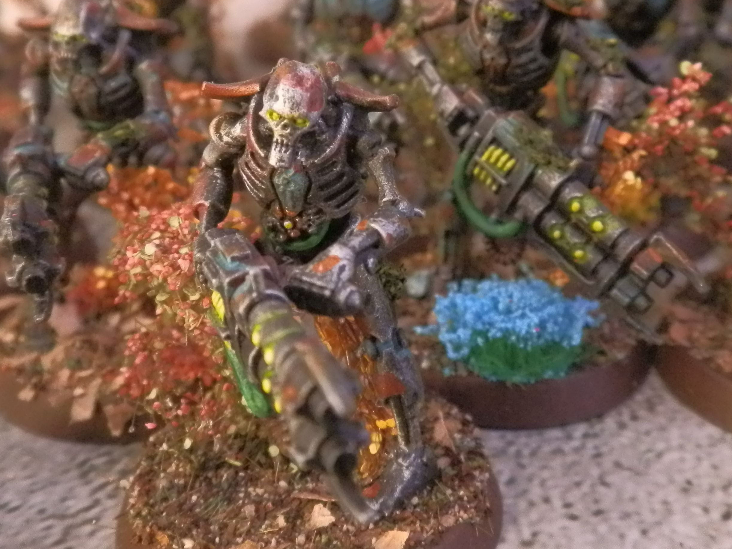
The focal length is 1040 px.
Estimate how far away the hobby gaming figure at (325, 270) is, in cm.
7.5
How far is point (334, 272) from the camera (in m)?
0.07
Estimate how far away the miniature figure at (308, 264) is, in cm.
7.5
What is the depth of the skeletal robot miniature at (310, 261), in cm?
7.5
